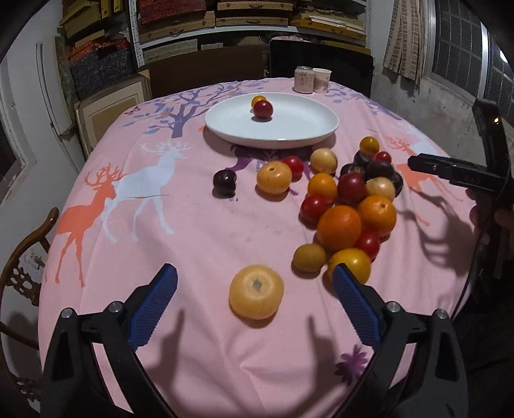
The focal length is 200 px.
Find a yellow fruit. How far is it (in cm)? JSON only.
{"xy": [309, 257], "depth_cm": 15.9}
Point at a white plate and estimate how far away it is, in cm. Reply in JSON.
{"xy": [300, 121], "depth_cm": 37.1}
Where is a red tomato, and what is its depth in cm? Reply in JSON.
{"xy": [314, 205], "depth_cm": 19.3}
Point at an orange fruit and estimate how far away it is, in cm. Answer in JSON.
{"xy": [340, 228], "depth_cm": 15.9}
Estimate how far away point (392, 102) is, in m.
1.237
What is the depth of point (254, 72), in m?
1.183
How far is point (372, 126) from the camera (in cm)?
36.6
